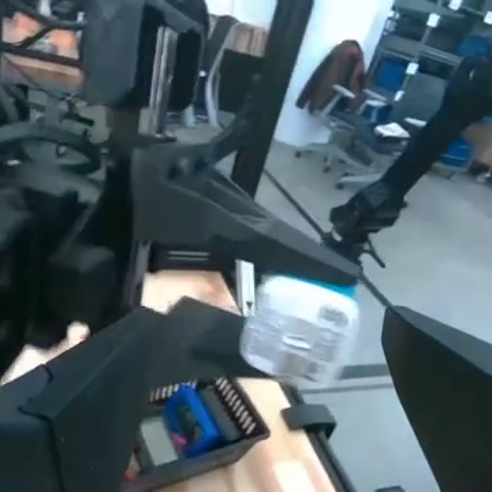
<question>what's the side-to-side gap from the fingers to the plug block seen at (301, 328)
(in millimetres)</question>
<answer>12 right</answer>
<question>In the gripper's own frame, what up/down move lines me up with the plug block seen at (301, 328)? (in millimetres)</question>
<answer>20 down</answer>
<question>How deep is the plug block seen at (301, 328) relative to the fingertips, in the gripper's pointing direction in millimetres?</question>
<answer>34</answer>
